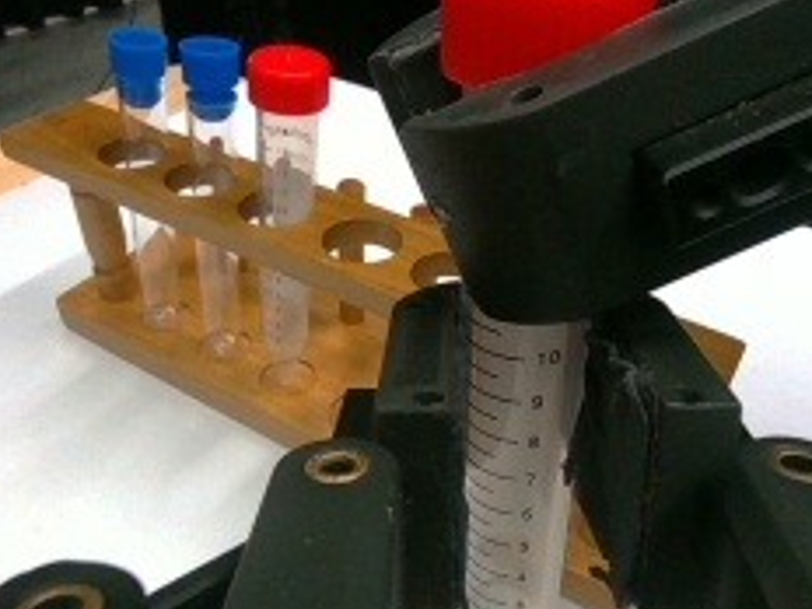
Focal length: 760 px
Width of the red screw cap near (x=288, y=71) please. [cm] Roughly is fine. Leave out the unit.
2
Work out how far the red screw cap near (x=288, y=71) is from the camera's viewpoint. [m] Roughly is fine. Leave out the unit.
0.19
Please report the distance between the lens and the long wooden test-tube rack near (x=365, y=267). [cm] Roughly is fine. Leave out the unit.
20
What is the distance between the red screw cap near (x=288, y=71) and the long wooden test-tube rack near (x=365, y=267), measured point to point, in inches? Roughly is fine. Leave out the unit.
2
